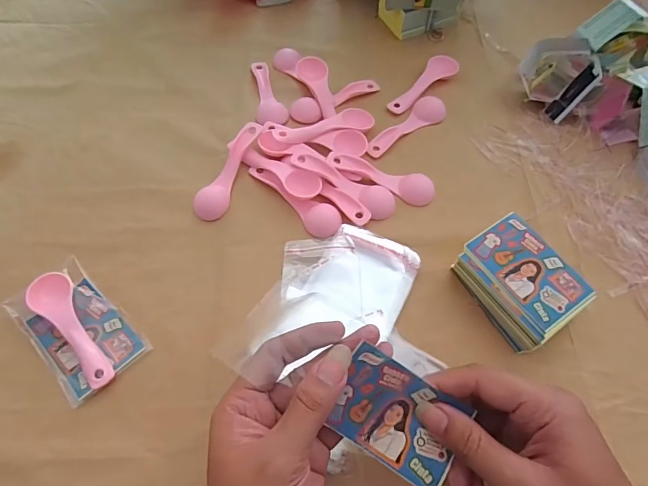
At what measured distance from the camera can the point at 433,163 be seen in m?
0.430

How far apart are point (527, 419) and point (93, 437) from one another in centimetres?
30.4

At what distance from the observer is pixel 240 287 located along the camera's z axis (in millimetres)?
367

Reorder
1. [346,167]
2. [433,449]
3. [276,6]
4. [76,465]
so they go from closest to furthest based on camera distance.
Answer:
[433,449] → [76,465] → [346,167] → [276,6]

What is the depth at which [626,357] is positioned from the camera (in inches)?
13.35

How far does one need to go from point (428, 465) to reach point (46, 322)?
320mm

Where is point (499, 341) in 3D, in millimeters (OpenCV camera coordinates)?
(146, 83, 342)

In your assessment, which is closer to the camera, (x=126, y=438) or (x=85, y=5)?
(x=126, y=438)

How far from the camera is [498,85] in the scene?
490mm

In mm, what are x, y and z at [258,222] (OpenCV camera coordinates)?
(-64, -20, 398)

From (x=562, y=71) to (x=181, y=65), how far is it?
458mm

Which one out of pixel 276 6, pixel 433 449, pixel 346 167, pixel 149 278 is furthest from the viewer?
pixel 276 6

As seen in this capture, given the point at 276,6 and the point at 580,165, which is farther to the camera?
the point at 276,6

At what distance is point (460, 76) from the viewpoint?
0.492 metres

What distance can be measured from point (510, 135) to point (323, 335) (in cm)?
33.0

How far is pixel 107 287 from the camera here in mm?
365

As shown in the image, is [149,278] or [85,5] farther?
[85,5]

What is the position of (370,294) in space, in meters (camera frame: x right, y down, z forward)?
(0.041, 0.044, 0.356)

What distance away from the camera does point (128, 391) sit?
0.326 meters

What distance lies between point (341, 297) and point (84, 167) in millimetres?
307

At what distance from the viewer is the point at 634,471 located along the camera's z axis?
0.300 m

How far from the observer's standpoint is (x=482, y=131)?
450 mm

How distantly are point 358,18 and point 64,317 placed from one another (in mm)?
503
